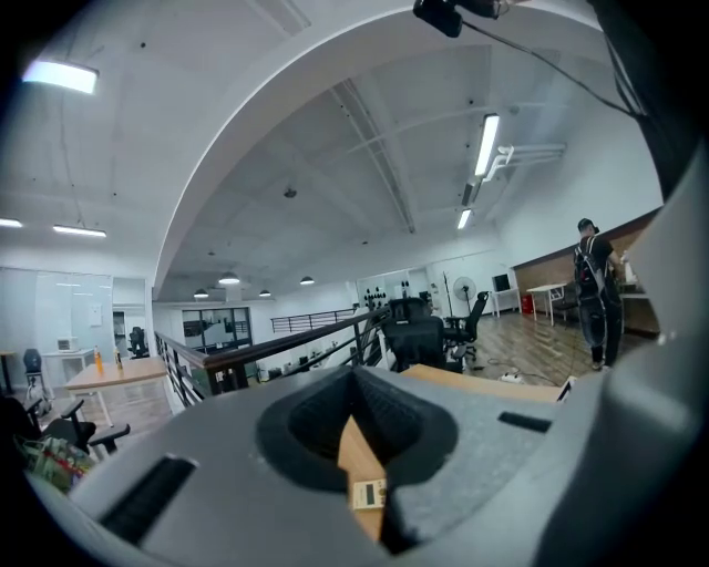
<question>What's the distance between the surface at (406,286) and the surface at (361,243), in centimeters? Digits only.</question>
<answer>206.2</answer>
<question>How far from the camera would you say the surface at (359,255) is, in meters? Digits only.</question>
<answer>5.565</answer>
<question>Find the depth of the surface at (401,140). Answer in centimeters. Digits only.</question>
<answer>208.2</answer>
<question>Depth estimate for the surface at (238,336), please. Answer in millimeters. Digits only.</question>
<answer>5221</answer>
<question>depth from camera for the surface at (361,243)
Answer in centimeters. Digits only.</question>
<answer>557.7</answer>
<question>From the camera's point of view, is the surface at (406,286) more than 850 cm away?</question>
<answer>no</answer>
